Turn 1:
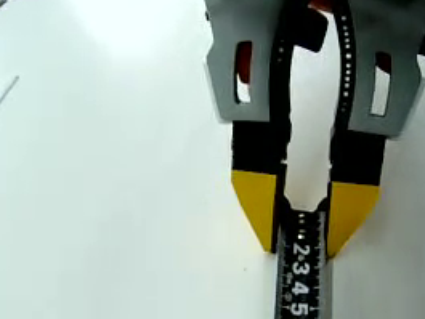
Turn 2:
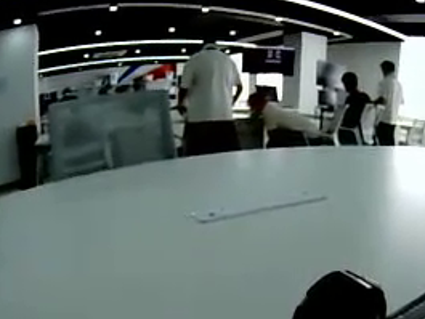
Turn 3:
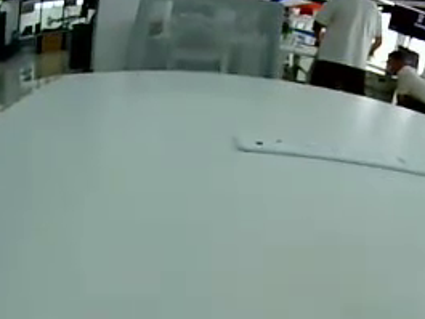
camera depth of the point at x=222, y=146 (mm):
408
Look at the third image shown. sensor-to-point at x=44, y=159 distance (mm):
361
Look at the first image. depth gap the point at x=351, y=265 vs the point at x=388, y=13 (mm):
48
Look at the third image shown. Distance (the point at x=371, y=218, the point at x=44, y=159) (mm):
354
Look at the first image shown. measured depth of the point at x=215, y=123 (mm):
241
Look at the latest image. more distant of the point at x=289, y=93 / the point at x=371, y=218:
point at x=289, y=93
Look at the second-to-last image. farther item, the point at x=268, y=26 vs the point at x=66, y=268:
point at x=268, y=26
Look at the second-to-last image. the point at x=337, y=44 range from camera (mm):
7172
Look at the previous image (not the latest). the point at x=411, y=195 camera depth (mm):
727
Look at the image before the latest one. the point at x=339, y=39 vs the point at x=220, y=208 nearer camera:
point at x=220, y=208
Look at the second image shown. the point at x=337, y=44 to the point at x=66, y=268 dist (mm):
7862
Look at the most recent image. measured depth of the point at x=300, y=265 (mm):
222
